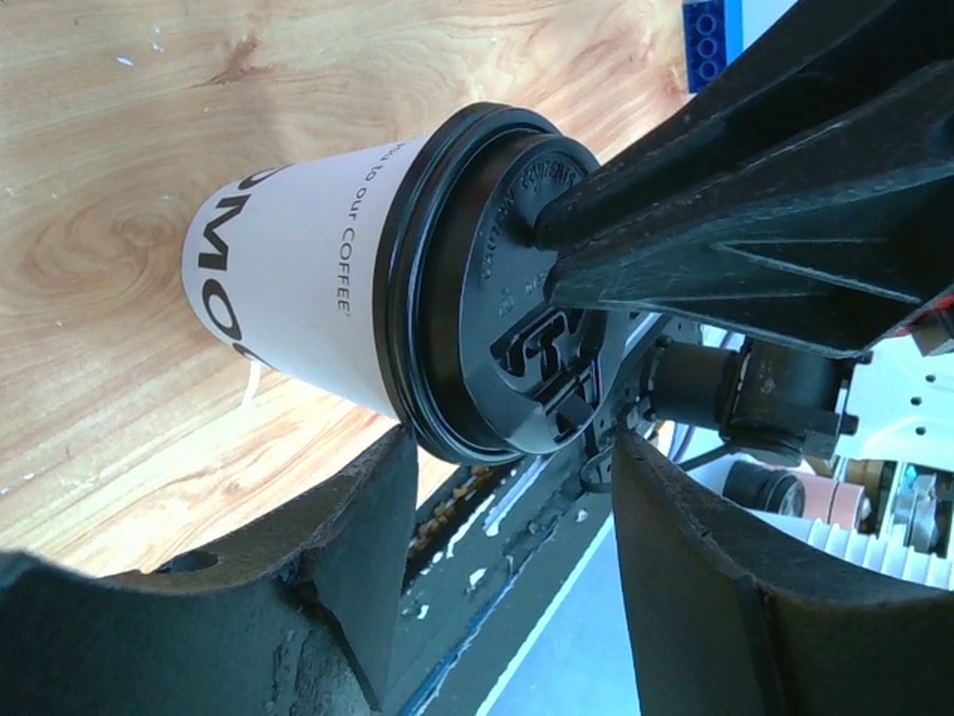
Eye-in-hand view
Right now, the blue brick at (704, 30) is 44.1 centimeters from the gripper tips.
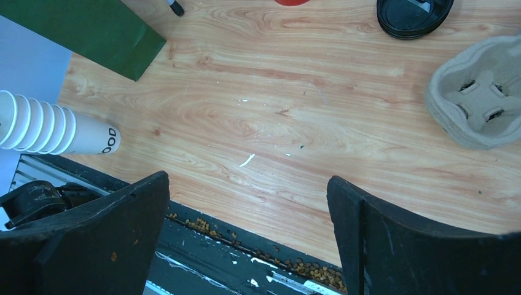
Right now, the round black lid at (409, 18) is 36.3 centimeters from the gripper tips.
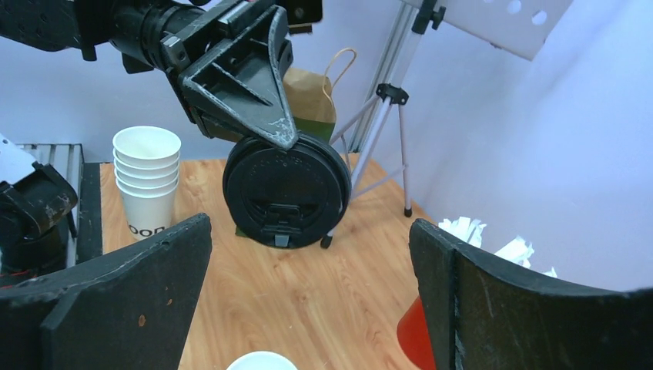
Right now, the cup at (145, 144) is 44.8 centimeters from the gripper tips.
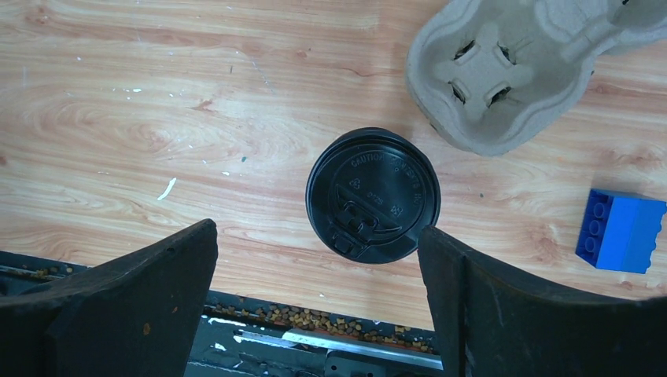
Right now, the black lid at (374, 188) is 7.2 centimeters from the gripper tips.
